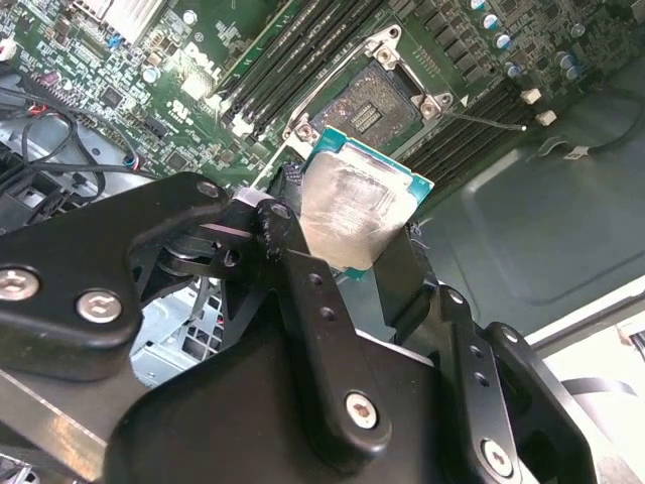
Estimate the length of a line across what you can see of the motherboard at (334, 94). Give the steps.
Physical span ≈ 35.3 cm
Edge pixels: (50, 94), (579, 94)
Span in pixels = 579 − 50 = 529 px
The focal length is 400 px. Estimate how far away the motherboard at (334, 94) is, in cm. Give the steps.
Distance from the camera = focal length × physical span ÷ span in pixels = 400 × 35.3 ÷ 529 = 26.7 cm
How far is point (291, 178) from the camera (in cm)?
13.2
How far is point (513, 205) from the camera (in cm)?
25.8
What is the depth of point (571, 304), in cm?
18.1
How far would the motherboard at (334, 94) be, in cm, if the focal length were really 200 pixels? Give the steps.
Distance from the camera = focal length × physical span ÷ span in pixels = 200 × 35.3 ÷ 529 = 13.3 cm
